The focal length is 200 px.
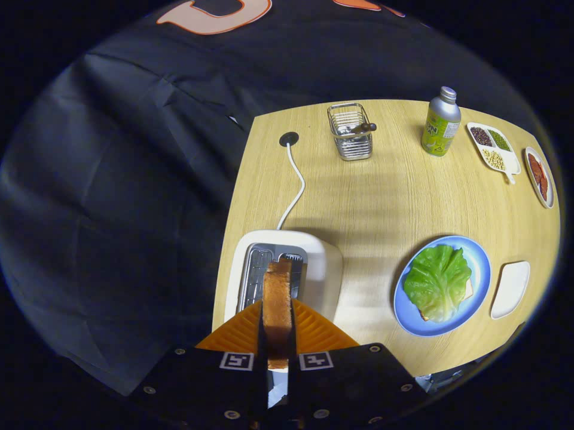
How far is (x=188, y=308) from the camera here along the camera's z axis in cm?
61.9

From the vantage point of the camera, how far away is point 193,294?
0.662 m

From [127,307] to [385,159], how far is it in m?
0.882

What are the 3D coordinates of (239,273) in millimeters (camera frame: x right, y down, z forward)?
(-63, 89, 244)

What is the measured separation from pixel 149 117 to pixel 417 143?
2.862 ft

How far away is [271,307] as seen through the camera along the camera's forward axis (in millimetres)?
104

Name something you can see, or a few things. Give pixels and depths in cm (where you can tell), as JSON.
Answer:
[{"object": "white toaster", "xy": [320, 263], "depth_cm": 20.4}, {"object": "wooden table", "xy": [391, 197], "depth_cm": 34.9}, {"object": "wire basket", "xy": [350, 131]}, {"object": "small white tray", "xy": [510, 289]}, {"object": "metal bottle", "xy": [441, 123]}, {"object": "blue plate", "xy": [481, 263]}]

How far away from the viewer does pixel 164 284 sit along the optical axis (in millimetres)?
565

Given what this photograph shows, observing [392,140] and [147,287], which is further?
[147,287]

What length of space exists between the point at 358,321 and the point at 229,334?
0.310 meters

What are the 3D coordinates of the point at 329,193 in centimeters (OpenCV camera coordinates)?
(9.0, -5.2, 40.9)

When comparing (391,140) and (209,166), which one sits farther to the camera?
(209,166)

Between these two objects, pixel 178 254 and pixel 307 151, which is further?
pixel 178 254

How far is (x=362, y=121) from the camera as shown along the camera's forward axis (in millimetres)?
365

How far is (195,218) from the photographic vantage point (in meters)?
0.759

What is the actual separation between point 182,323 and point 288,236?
27.31 inches

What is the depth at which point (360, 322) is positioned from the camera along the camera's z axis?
0.974 ft

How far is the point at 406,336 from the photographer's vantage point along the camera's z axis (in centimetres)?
24.5
